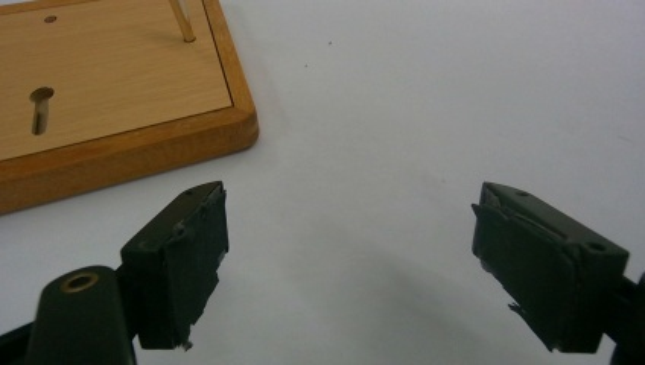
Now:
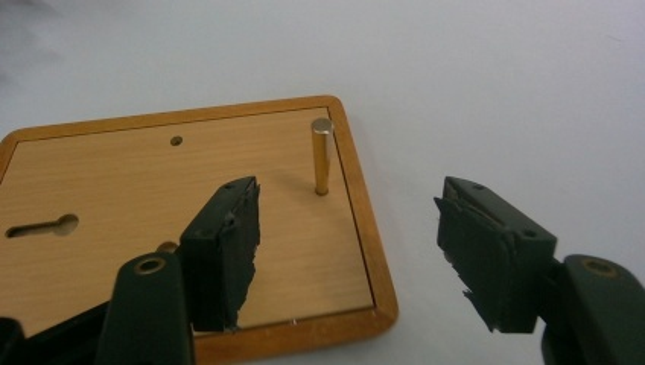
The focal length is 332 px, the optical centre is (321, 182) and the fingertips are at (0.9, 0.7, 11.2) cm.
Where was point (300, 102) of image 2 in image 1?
out of view
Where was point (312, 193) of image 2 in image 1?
[181, 42]
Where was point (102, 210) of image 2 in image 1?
out of view
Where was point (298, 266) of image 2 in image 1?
[167, 89]
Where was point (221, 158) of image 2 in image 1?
[96, 28]
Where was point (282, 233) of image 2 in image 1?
[151, 70]
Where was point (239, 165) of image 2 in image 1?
[115, 30]
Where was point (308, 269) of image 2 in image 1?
[175, 90]
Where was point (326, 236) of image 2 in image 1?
[192, 67]
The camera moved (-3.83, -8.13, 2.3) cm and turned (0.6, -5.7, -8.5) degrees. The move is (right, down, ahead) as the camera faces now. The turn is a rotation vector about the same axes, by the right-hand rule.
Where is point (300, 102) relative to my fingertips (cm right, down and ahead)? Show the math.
Same point in image 1: out of view, so can't triangulate
Depth by eye ≈ 17.6 cm
Right of the camera = (x - centre x) · depth / focal length = (300 - 321) · 17.6 / 332 = -1.1 cm
Down from the camera = (y - centre y) · depth / focal length = (102 - 182) · 17.6 / 332 = -4.2 cm
Offset = (right, down, depth) - fingertips = (-1.1, -4.2, 17.6) - (0.9, 0.7, 11.2) = (-2.0, -4.9, 6.4) cm
Between the fingers? no
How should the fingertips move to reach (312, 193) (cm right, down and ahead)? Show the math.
Same point in image 1: (181, 42)
Lens distortion: small
With the camera's turn undone = (181, 42) rotated by (-0.6, 5.7, 8.5) degrees = (240, 35)
Parallax in y = 35 - 193 = -158 px
Pixels from centre = 35 - 182 = -147 px
Depth = (focal length · move down - pixels from centre · move ahead) / parallax = (332 · (-8.13) - (-147) · 2.3) / (-158) = (-2699.16 - (-338.1)) / (-158) = -2361.06 / (-158) = 14.9 cm
Right of the camera = (x - centre x) · depth / focal length = (312 - 321) · 14.9 / 332 = -0.4 cm
Down from the camera = (y - centre y) · depth / focal length = (193 - 182) · 14.9 / 332 = 0.5 cm
Offset = (right, down, depth) - fingertips = (-0.4, 0.5, 14.9) - (0.9, 0.7, 11.2) = (-1.3, -0.2, 3.7) cm
Between the fingers? no
